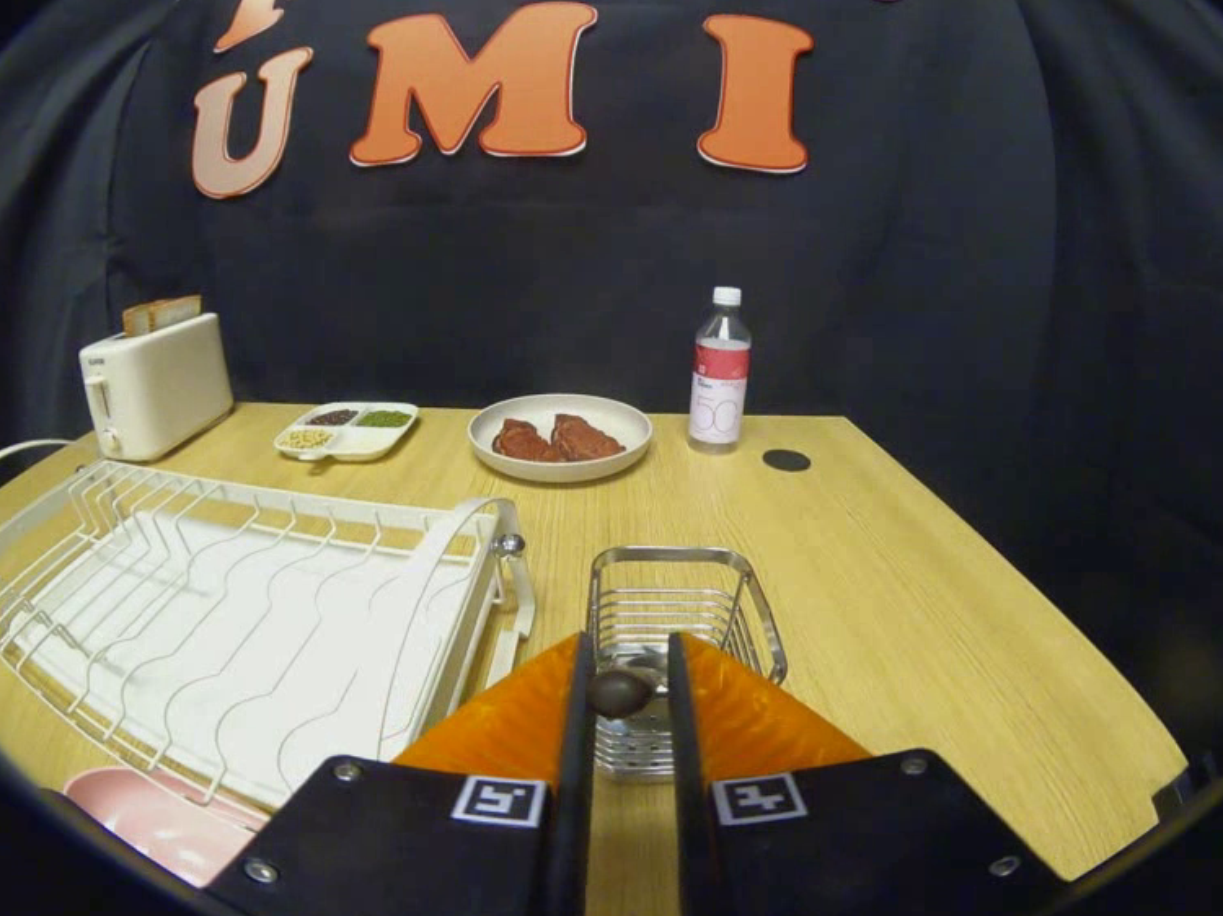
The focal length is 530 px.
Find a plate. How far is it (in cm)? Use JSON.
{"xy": [535, 408], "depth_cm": 62.1}
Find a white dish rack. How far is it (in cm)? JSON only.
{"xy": [238, 625], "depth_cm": 24.1}
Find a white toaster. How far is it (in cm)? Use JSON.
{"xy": [173, 413], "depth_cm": 46.4}
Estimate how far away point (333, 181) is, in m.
0.62
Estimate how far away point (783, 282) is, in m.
0.67
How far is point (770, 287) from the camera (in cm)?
67.5
